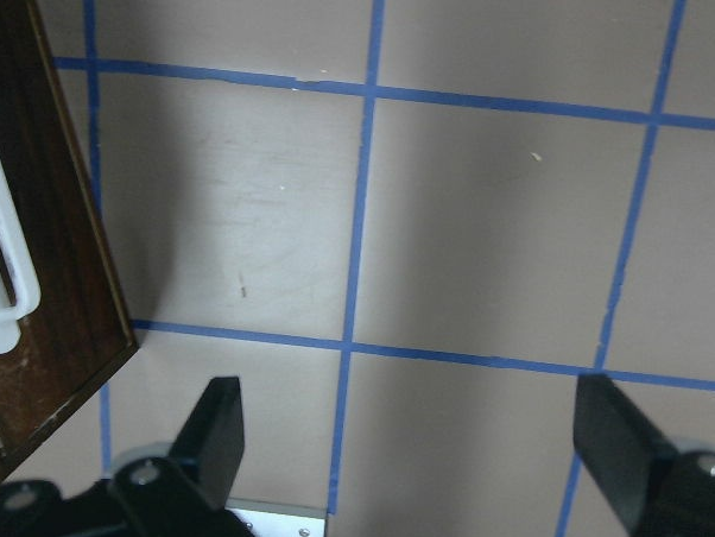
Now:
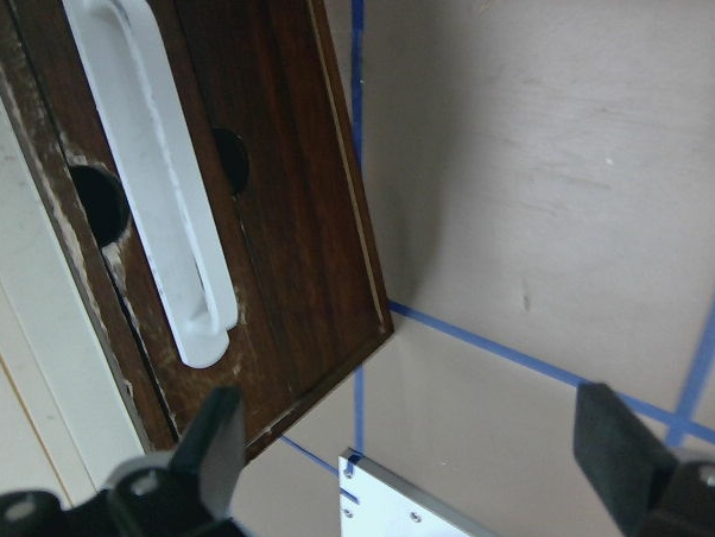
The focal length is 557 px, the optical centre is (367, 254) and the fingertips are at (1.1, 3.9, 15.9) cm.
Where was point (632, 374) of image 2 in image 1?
[315, 322]
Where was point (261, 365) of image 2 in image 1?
[43, 360]
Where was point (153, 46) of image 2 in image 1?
out of view
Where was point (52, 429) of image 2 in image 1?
out of view
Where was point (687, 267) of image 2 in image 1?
[334, 245]
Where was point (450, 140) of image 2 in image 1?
[176, 184]
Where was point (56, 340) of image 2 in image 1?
out of view
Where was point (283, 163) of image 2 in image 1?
[44, 201]
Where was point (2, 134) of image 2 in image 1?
out of view
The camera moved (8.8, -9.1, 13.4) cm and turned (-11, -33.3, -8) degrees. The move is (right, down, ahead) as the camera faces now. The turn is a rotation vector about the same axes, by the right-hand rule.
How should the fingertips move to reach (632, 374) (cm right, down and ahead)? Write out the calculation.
Same point in image 1: (315, 322)
Lens distortion: small
Without the rotation = (315, 322) rotated by (11, 33.3, 8) degrees = (660, 230)
Disparity in y = 230 − 374 = -144 px
Pixels from centre = 230 − 254 = -24 px
Depth = (focal length × move down − pixels from centre × move ahead) ÷ disparity = (557 × (-9.1) − (-24) × 13.4) ÷ (-144) = (-5068.7 − (-321.6)) ÷ (-144) = -4747.1 ÷ (-144) = 33.0 cm
Right of the camera = (x − centre x) × depth ÷ focal length = (632 − 367) × 33.0 ÷ 557 = 15.7 cm
Down from the camera = (y − centre y) × depth ÷ focal length = (374 − 254) × 33.0 ÷ 557 = 7.1 cm
Offset = (right, down, depth) − fingertips = (15.7, 7.1, 33.0) − (1.1, 3.9, 15.9) = (14.6, 3.2, 17.1) cm
Between the fingers? no
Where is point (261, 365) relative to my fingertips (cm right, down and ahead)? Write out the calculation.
Same point in image 1: (43, 360)
Lens distortion: small
Without the rotation = (43, 360) rotated by (11, 33.3, 8) degrees = (396, 224)
Disparity in y = 224 − 365 = -141 px
Pixels from centre = 224 − 254 = -30 px
Depth = (focal length × move down − pixels from centre × move ahead) ÷ disparity = (557 × (-9.1) − (-30) × 13.4) ÷ (-141) = (-5068.7 − (-402)) ÷ (-141) = -4666.7 ÷ (-141) = 33.1 cm
Right of the camera = (x − centre x) × depth ÷ focal length = (261 − 367) × 33.1 ÷ 557 = -6.3 cm
Down from the camera = (y − centre y) × depth ÷ focal length = (365 − 254) × 33.1 ÷ 557 = 6.6 cm
Offset = (right, down, depth) − fingertips = (-6.3, 6.6, 33.1) − (1.1, 3.9, 15.9) = (-7.4, 2.7, 17.2) cm
Between the fingers? no
